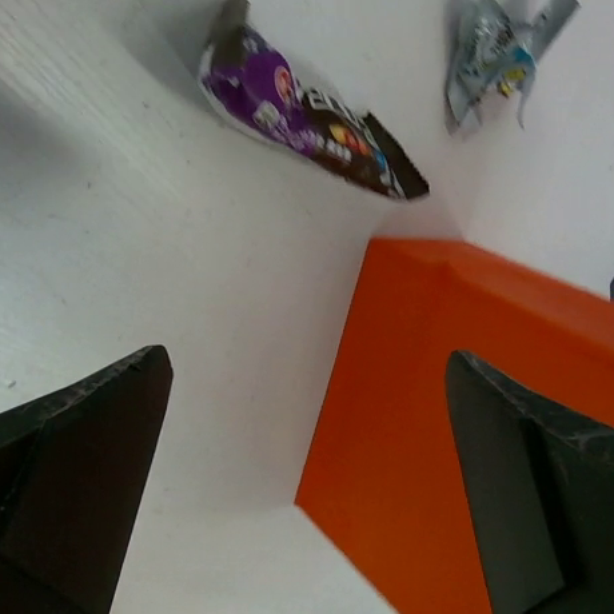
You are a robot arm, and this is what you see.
- Range to the purple wrapper at pixel (307, 112) (inches)? Just the number.
= 8.1
- Check: the silver-grey wrapper at pixel (494, 55) lies to the left of the end effector?
= no
- What forward advance puts the fingertips level with the silver-grey wrapper at pixel (494, 55) (inches)? Just the number.
= 8.7
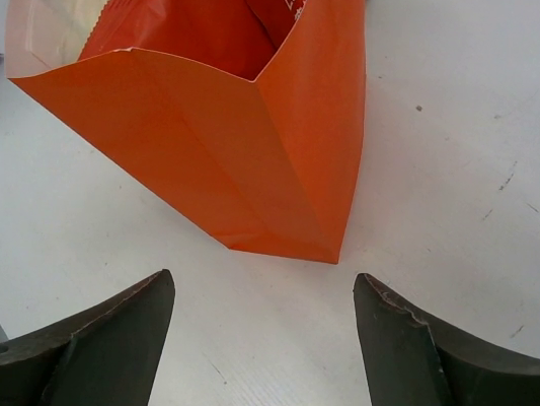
- Range to the red-orange chip bag at pixel (210, 23) (inches)? Just the number.
= 7.9
- Check: the red-orange chip bag at pixel (210, 23) lies to the left of the end effector?
= yes
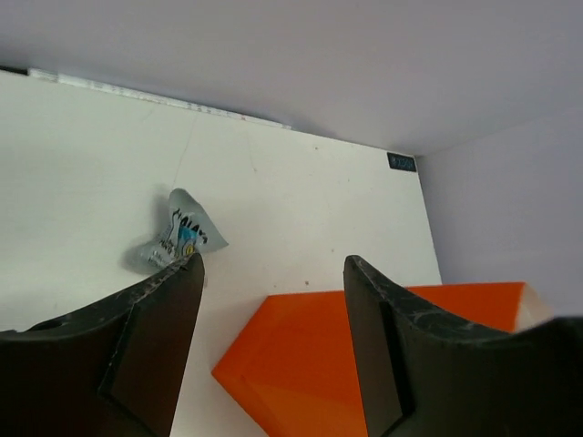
- Range to the silver-grey wrapper at pixel (183, 237) (inches)? Just the number.
= 13.5
- Check: the silver-grey wrapper at pixel (183, 237) lies to the left of the end effector?
= yes
